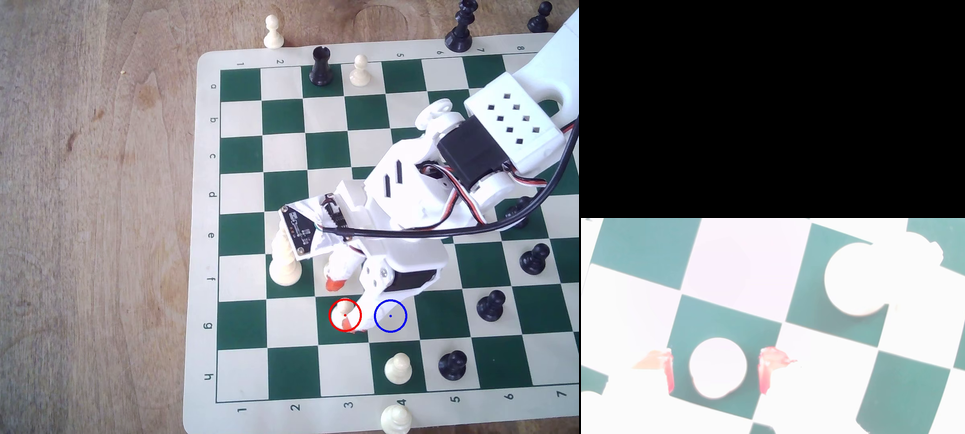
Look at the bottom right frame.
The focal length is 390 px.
The true width of the pawn at pixel <718, 367> is 20 mm.
The camera sees the pawn at pixel <718, 367> at a depth of 128 mm.
